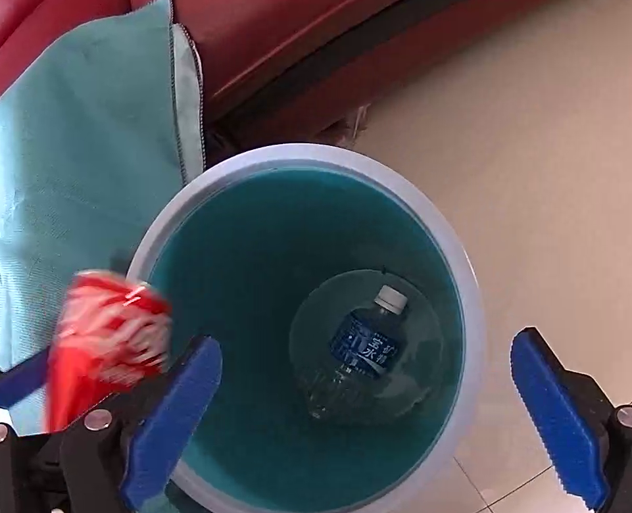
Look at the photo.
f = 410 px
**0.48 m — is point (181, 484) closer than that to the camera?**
yes

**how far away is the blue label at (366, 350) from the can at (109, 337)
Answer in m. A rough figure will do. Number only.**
0.26

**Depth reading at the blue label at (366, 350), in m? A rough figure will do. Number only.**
0.38

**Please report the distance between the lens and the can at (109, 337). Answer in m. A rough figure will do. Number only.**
0.17

